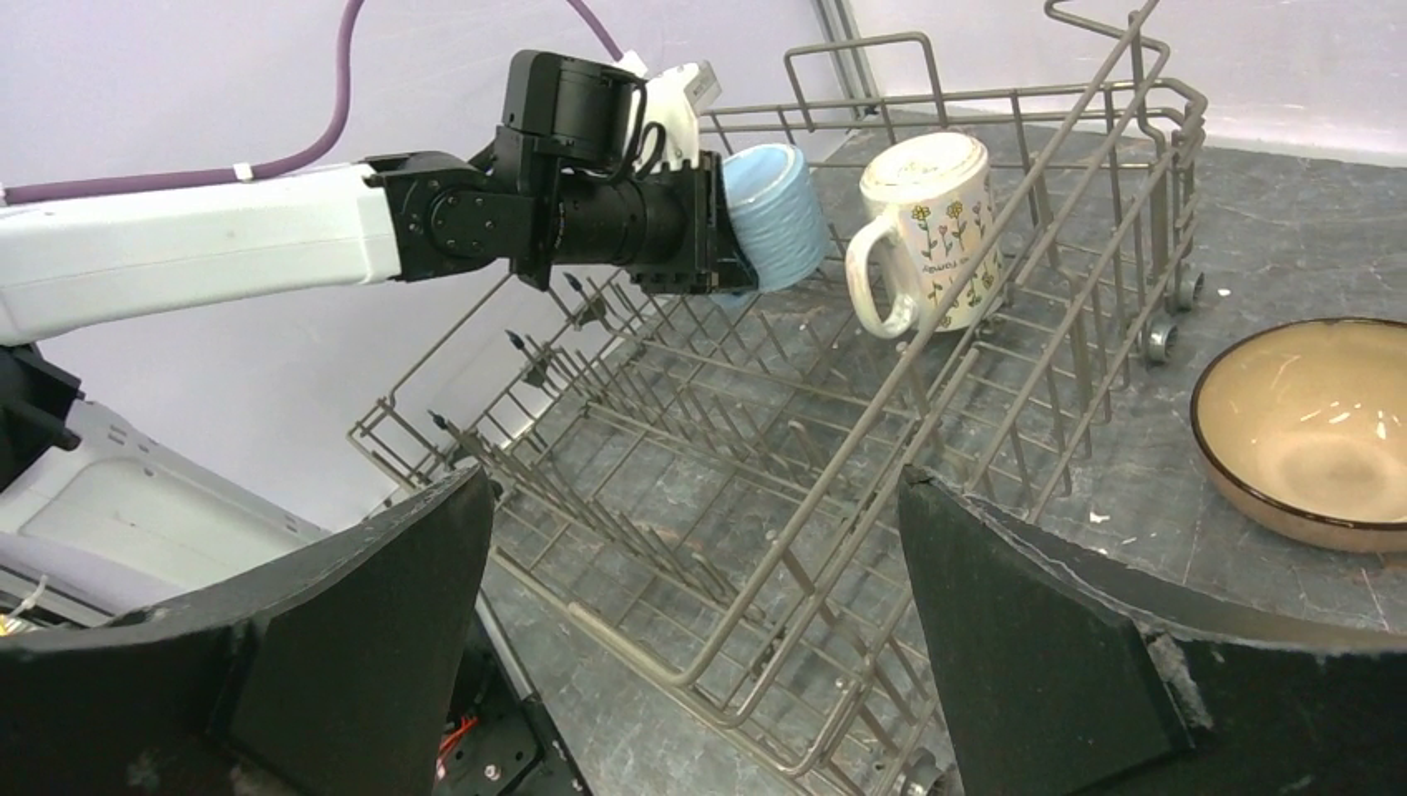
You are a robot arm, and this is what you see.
> Down or up in the picture: which way must the tan bowl located at [1301, 390] go to end up at the white patterned mug located at [925, 183]?
Up
> Is the blue mug located at [774, 206] too wide for the robot's fingers, which open to 11 centimetres?
Nope
> With the tan bowl located at [1301, 390] as the destination, does the rack located at [701, 468] travel closer to the camera or farther from the camera?
Closer
> Is the tan bowl located at [1301, 390] found to the left or right of the blue mug located at [774, 206] in this wrist-cam image?
Right
> Centring the white patterned mug located at [925, 183] horizontally in the frame: does it need to travel right or left?
Left
> which direction does the rack located at [701, 468] need to be dragged to reach the tan bowl located at [1301, 390], right or left?
Right
